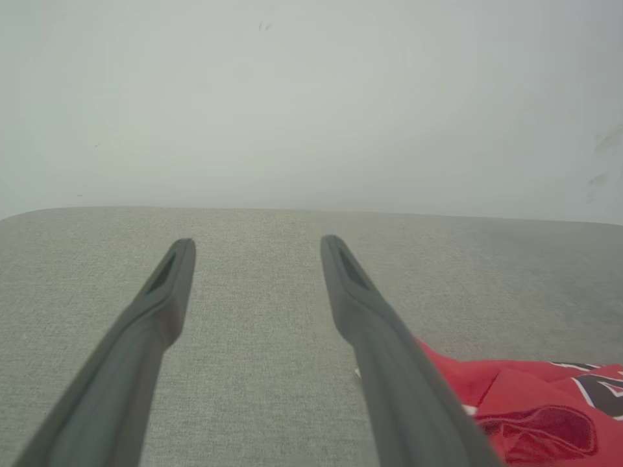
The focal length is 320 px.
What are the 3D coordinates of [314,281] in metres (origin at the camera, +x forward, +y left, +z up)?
(0.334, -0.002, -0.049)

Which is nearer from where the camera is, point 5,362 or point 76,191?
point 5,362

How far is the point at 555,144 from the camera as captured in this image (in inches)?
27.36

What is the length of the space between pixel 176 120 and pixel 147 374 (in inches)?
23.43

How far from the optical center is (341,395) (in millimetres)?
234

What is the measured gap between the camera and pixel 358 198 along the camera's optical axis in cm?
69.7

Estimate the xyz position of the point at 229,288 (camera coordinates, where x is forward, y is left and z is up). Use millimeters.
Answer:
(311, 82, -55)

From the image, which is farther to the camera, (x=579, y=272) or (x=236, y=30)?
(x=236, y=30)

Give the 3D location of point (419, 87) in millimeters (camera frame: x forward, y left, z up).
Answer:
(596, -196, 269)

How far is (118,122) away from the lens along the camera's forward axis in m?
0.549

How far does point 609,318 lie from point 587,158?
0.539m

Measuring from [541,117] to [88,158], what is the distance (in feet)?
2.958

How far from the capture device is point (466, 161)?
0.688m

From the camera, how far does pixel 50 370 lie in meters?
0.213

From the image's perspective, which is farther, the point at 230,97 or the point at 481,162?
the point at 481,162

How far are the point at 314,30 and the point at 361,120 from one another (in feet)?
0.583

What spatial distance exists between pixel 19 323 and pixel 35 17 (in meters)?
0.523

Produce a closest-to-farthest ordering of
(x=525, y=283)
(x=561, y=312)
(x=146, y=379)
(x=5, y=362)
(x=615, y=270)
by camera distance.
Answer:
1. (x=146, y=379)
2. (x=5, y=362)
3. (x=561, y=312)
4. (x=525, y=283)
5. (x=615, y=270)

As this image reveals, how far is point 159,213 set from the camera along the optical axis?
0.452 metres

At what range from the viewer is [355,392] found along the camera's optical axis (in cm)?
23.8

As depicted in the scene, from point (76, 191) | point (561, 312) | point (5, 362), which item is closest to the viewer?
point (5, 362)

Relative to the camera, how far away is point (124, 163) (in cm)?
58.9

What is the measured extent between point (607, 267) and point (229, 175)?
599 millimetres
